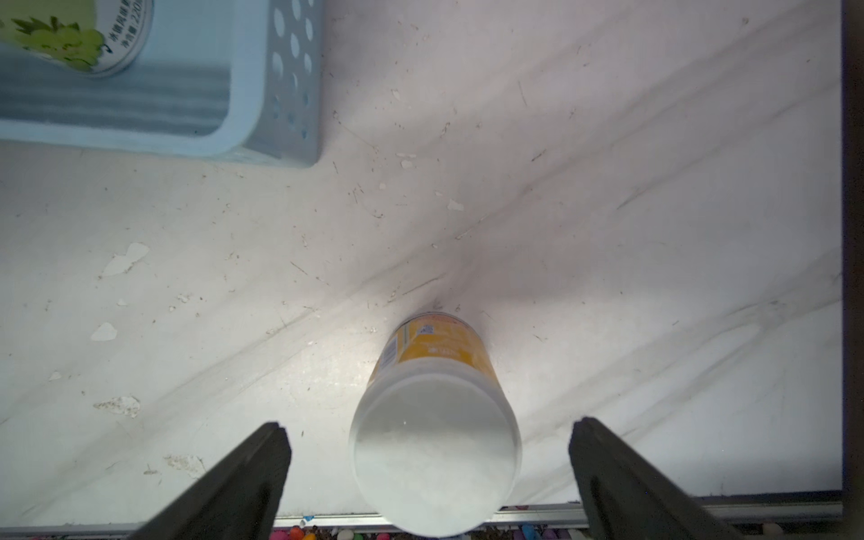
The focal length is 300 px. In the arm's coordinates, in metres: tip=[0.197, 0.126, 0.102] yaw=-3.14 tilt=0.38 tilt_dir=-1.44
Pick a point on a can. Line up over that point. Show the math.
Can: pixel (88, 36)
Where the gripper would land: (431, 405)
Offset right in the image ≈ -0.175 m
Offset up in the image ≈ 0.150 m
Image right, in the arm's axes = (cos(yaw), sin(yaw)) = (cos(-3.14), sin(-3.14)) = (-1.000, -0.002)
Image up, in the arm's axes = (-sin(yaw), cos(yaw)) = (0.002, -1.000)
Move = offset right × image right + offset up × image up = -0.175 × (-1.000, -0.002) + 0.150 × (0.002, -1.000) = (0.175, -0.150) m
Target = tip + move = (0.197, 0.126) + (0.175, -0.150) = (0.372, -0.024) m
Distance to move = √(0.175² + (-0.150)²) = 0.230 m
Lined up to begin with (within 0.02 m)? 0.230 ≥ 0.02, so no
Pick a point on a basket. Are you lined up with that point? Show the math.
Basket: pixel (217, 92)
Where the gripper would land: (431, 405)
Offset right in the image ≈ -0.125 m
Offset up in the image ≈ 0.133 m
Image right, in the arm's axes = (cos(yaw), sin(yaw)) = (cos(-3.14), sin(-3.14)) = (-1.000, -0.002)
Image up, in the arm's axes = (-sin(yaw), cos(yaw)) = (0.002, -1.000)
Move = offset right × image right + offset up × image up = -0.125 × (-1.000, -0.002) + 0.133 × (0.002, -1.000) = (0.125, -0.133) m
Target = tip + move = (0.197, 0.126) + (0.125, -0.133) = (0.322, -0.007) m
Distance to move = √(0.125² + (-0.133)²) = 0.183 m
Lined up (within 0.02 m)? 0.183 ≥ 0.02, so no
